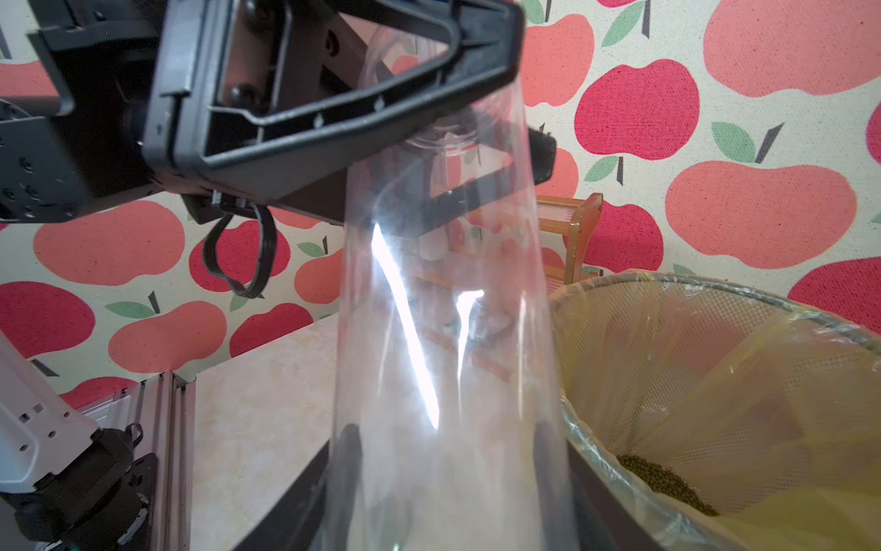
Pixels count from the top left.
The TCP must translate sideways to align with the yellow bag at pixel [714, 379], by 26.9 cm right.
In the pointing direction, the distance still to close between the jaws and the yellow bag is 16.7 cm.
